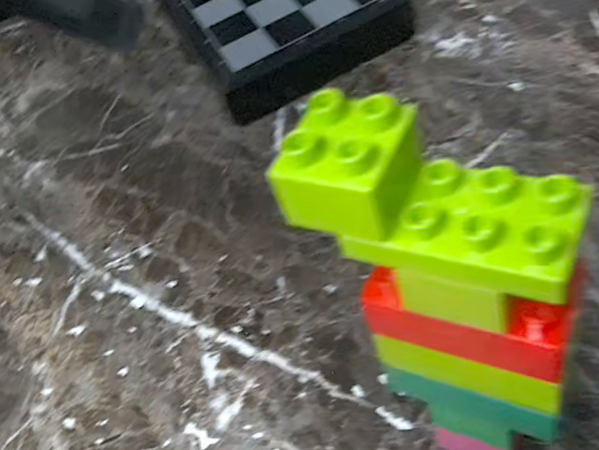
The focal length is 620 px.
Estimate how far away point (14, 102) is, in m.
0.495
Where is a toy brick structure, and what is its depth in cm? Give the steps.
Location: (468, 240)
Opposite edges: (283, 210), (571, 342)
Span in pixels = √((571 − 283)² + (342 − 210)²) = 317 px
Actual span ≈ 9.0 cm
Depth = focal length × actual span / span in pixels = 620 × 9.0 / 317 = 17.6 cm
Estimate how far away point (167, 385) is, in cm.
31.2
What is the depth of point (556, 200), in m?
0.162
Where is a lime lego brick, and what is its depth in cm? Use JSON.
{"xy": [346, 167], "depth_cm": 15.9}
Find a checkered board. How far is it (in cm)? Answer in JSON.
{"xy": [284, 6], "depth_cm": 44.2}
